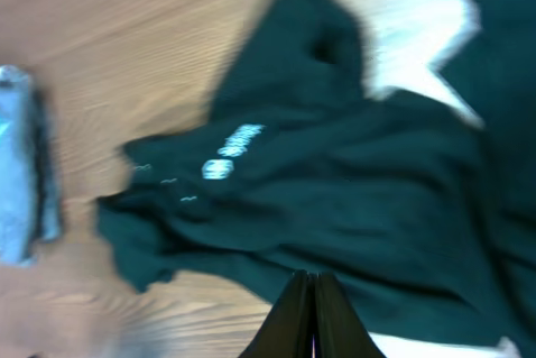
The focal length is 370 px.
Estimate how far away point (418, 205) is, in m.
0.35
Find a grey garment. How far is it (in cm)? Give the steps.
Position in the image: (21, 190)
Opposite edges: (4, 68), (30, 260)
Span in pixels = sqrt((30 - 4)^2 + (260 - 68)^2) = 194 px
Physical span: about 28.8 cm
Distance from the camera = focal length * physical span / span in pixels = 370 * 28.8 / 194 = 54.9 cm
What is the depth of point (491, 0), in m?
0.29
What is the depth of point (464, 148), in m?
0.32
